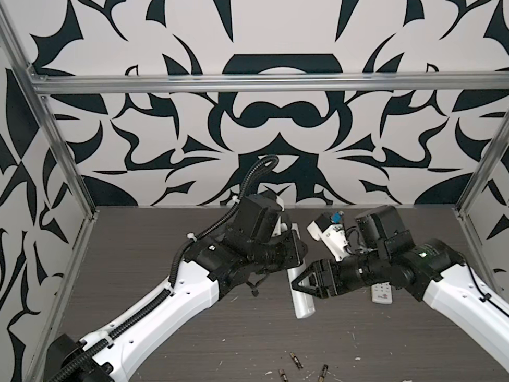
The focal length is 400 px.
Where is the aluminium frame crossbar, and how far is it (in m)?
(339, 82), 0.935 m
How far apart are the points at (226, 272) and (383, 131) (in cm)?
74.9
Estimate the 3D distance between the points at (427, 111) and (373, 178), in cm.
24.3
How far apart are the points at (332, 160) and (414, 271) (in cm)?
67.0
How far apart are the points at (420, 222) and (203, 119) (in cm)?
73.5
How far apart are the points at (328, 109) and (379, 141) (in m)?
0.186
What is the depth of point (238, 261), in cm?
55.8
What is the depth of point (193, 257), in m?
0.557
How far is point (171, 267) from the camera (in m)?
0.530
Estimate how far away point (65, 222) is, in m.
1.124
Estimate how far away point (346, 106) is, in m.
1.029
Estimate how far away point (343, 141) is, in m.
1.107
